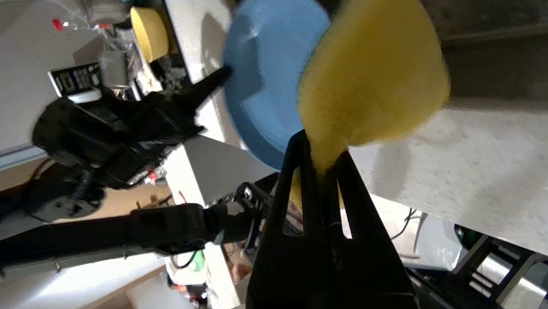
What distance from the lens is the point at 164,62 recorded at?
0.872 meters

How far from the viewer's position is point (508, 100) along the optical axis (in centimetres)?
19.1

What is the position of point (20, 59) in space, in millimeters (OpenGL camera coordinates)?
(-1084, 406, -1383)

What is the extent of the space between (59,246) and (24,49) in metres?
1.304

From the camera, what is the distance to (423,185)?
10.38 inches

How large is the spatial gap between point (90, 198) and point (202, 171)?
85.4cm

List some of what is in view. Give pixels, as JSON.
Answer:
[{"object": "sponge", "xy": [372, 76]}]

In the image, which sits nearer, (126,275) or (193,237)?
(193,237)

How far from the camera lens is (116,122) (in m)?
0.386

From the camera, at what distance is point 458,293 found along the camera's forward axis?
630mm

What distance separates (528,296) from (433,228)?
0.327m

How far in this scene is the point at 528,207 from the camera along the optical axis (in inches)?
7.78

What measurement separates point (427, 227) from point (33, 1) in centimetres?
178.5

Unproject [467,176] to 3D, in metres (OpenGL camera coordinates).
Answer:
(0.144, -0.016, -0.226)

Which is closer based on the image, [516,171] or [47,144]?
[516,171]

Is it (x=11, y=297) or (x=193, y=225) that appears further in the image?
(x=11, y=297)

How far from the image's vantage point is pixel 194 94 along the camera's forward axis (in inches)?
15.86

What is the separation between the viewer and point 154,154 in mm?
403
